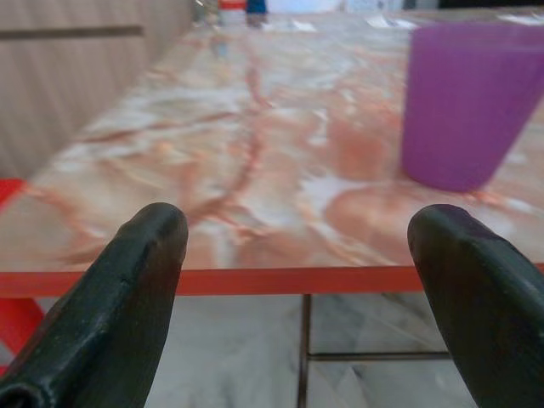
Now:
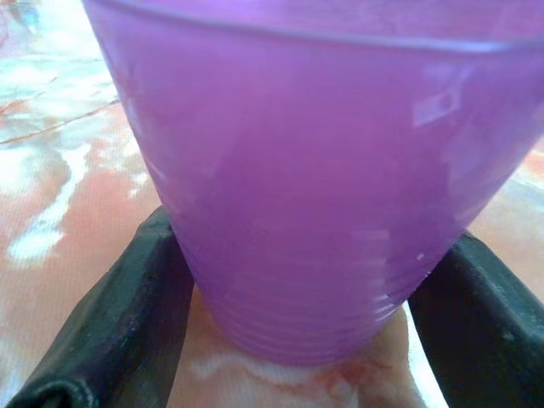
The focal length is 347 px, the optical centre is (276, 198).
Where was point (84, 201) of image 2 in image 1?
[332, 129]
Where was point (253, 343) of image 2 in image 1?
[428, 171]
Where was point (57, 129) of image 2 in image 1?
[305, 101]
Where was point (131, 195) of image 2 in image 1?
[355, 129]
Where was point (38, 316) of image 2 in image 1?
[328, 159]
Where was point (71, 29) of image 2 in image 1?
[288, 53]
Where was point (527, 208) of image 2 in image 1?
out of view
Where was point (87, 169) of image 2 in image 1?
[328, 118]
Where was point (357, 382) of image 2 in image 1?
[474, 194]
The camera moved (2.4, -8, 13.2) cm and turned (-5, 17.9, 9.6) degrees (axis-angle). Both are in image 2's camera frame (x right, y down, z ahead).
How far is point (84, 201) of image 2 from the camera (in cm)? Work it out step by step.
Match in image 1: (332, 129)
Lens distortion: small
Without the rotation = (332, 129) rotated by (5, -17.9, -9.6) degrees = (208, 97)
Shift in x = 208 - 84 = 124 px
Pixels from centre = 208 - 276 = -68 px
Depth = (focal length * move right - pixels from centre * move ahead) / shift = (347 * 2.4 - (-68) * 13.2) / 124 = (832.8 - (-897.6)) / 124 = 1730.4 / 124 = 14.0 cm
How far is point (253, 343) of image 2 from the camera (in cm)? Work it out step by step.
Match in image 1: (428, 171)
Lens distortion: small
Without the rotation = (428, 171) rotated by (5, -17.9, -9.6) degrees = (304, 129)
Shift in y = 129 - 343 = -214 px
Pixels from centre = 129 - 198 = -69 px
Depth = (focal length * move down - pixels from centre * move ahead) / shift = (347 * (-8) - (-69) * 13.2) / (-214) = (-2776 - (-910.8)) / (-214) = -1865.2 / (-214) = 8.7 cm
